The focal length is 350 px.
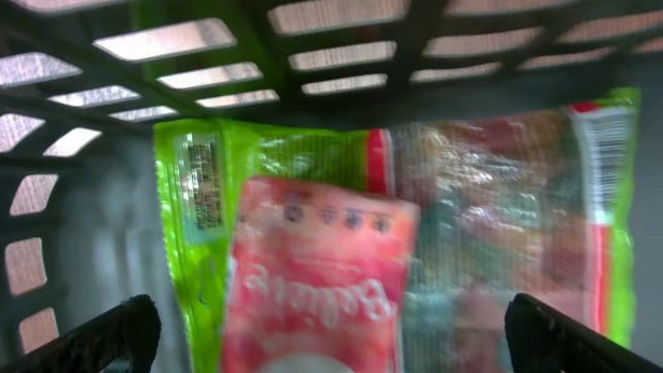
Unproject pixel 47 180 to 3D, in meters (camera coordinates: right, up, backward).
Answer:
(-0.105, 0.002, -0.128)

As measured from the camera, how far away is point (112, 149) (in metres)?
0.138

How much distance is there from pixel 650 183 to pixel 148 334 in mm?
183

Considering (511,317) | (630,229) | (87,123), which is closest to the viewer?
(511,317)

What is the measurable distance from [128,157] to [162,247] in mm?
40

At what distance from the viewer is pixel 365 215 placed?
0.103 meters

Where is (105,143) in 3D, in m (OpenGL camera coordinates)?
(-0.088, 0.016, -0.135)

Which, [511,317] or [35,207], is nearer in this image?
[511,317]

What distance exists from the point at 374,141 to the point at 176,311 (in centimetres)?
11.3

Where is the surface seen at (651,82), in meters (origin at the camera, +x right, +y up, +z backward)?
(0.119, 0.039, -0.129)

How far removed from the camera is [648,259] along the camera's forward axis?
138 mm

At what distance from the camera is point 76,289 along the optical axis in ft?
0.472

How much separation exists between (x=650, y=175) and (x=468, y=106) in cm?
7.7

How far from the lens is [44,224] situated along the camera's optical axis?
0.132 meters

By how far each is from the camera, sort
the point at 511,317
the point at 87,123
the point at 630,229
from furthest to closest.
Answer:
the point at 630,229
the point at 87,123
the point at 511,317

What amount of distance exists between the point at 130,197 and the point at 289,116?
75 millimetres

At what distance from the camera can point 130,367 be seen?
0.083 metres

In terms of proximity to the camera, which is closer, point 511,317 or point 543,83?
point 511,317

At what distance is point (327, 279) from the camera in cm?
10.3

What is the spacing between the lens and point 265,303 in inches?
4.08

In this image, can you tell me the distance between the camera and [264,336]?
10.4cm

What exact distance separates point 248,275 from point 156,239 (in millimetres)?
67

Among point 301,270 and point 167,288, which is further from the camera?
point 167,288
